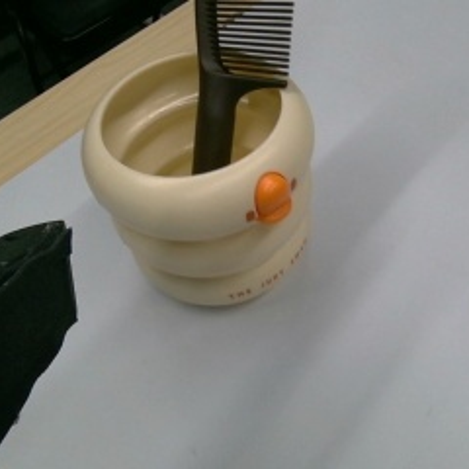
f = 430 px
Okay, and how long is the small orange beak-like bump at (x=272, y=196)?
21 mm.
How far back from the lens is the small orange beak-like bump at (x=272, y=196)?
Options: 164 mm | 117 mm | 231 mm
164 mm
